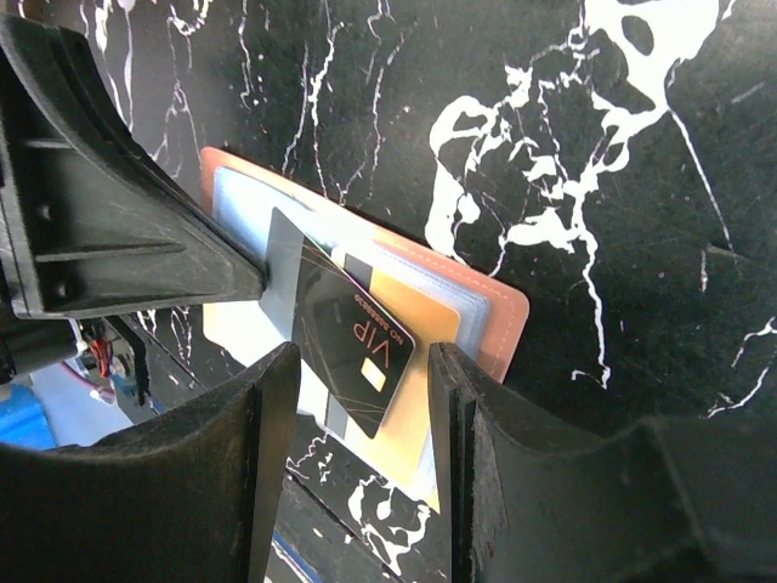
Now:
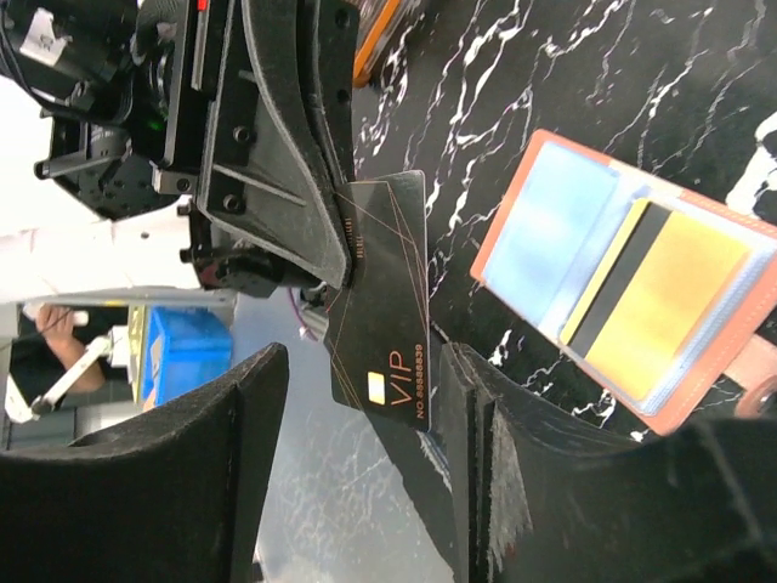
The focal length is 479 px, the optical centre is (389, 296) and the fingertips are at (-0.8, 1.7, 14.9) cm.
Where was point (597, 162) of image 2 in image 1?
[282, 191]
